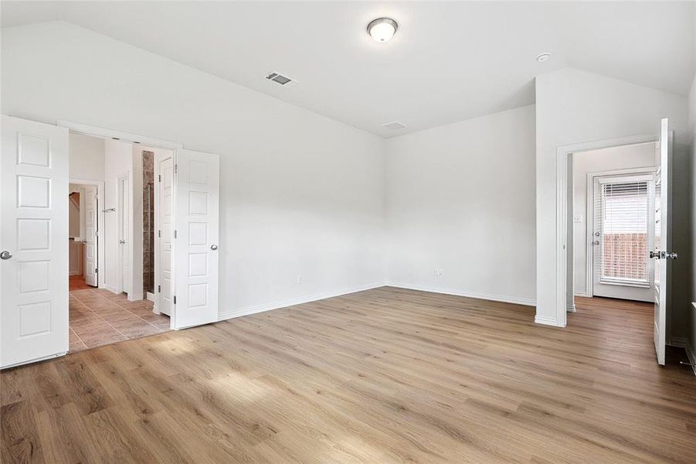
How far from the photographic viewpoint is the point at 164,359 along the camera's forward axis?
3.03 metres

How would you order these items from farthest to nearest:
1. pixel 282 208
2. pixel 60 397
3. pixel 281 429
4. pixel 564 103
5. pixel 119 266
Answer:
pixel 119 266, pixel 282 208, pixel 564 103, pixel 60 397, pixel 281 429

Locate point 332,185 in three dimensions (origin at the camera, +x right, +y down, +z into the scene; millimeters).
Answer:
(-282, -853, 6047)

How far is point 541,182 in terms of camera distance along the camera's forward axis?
4289mm

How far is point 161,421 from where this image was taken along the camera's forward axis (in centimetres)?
204

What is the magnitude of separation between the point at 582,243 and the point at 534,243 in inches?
59.0

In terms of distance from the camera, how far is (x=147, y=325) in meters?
4.14

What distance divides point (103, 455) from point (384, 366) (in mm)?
1976

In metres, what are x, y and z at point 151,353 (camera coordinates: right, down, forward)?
(-1.89, 1.17, 3.19)

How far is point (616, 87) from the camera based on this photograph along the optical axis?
379 cm

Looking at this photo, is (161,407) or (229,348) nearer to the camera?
(161,407)

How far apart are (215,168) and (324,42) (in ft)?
6.59

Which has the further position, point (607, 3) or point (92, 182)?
point (92, 182)

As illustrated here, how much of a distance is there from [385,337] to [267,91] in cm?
375

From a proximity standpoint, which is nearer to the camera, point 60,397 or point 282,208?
point 60,397

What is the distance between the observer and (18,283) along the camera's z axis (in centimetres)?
284

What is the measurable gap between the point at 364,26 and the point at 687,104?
342 cm

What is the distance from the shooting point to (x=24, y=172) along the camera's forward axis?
2857 mm

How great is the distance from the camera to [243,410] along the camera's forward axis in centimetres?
218

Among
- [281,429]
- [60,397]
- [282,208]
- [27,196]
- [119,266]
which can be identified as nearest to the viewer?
[281,429]

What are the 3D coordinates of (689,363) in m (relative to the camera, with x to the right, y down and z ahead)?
(3.02, 1.16, 2.93)

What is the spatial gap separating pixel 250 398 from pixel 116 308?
3.95 m

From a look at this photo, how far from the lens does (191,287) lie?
4.02 m
